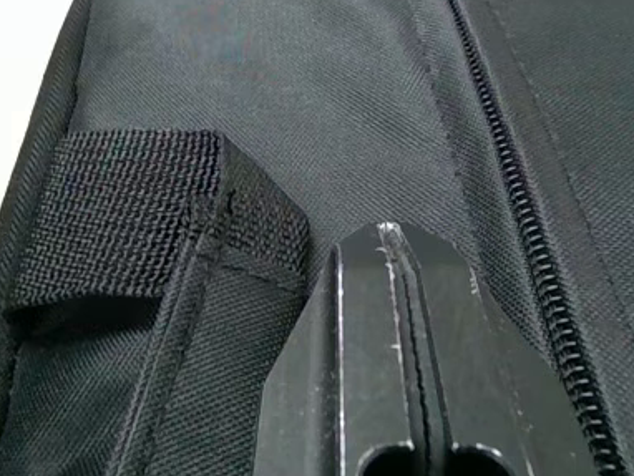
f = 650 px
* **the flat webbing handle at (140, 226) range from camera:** 97 mm
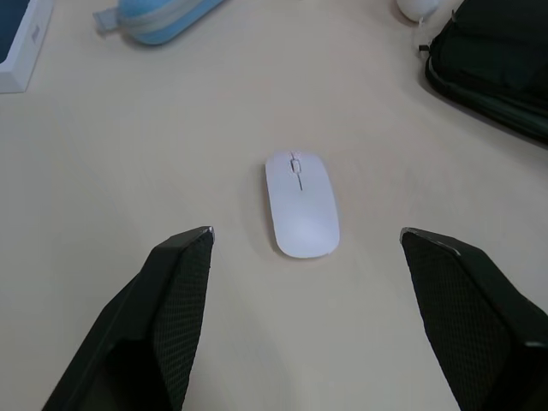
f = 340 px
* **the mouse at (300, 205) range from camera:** 279 mm
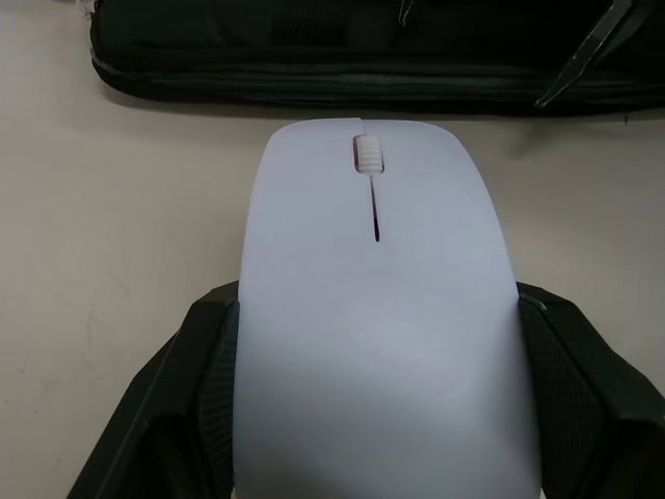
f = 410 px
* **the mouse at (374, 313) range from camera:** 75 mm
